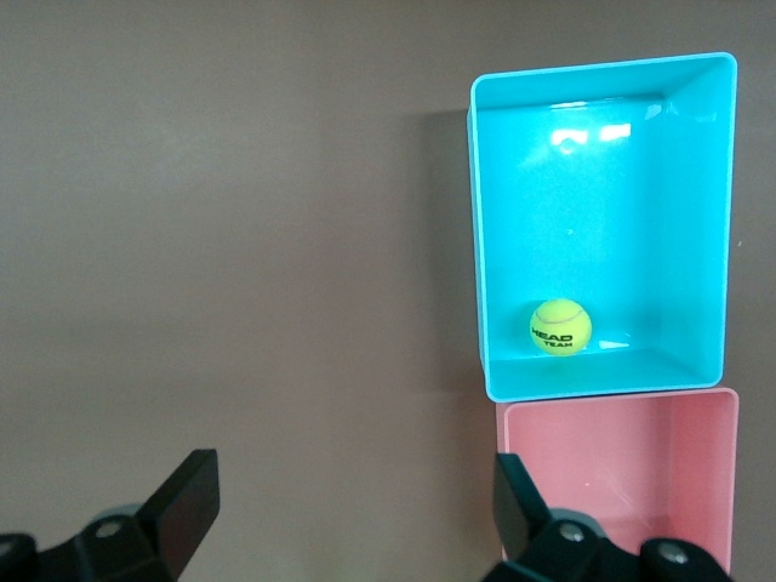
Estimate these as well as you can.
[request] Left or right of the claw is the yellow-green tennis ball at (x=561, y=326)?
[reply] right
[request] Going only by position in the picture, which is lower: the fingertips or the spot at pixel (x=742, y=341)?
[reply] the fingertips
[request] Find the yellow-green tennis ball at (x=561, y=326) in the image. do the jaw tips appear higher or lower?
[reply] lower
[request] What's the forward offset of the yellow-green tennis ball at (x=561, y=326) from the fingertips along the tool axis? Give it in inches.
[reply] 13.7
